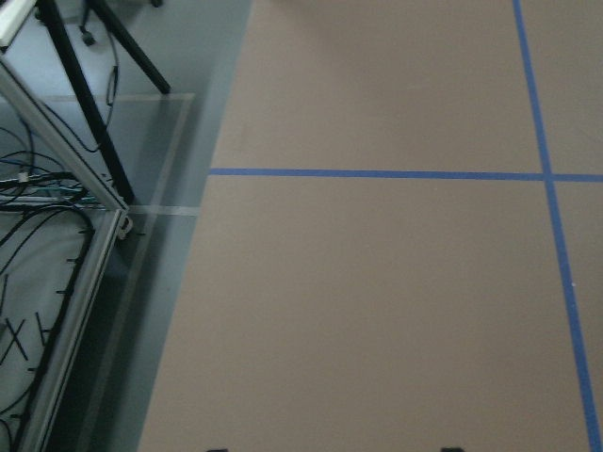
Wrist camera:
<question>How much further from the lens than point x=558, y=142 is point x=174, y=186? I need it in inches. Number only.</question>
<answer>41.9</answer>
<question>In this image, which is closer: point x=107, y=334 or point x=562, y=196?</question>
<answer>point x=562, y=196</answer>
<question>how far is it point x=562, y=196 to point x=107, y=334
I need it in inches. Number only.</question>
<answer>50.6</answer>
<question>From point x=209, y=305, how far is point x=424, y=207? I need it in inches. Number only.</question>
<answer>10.3</answer>
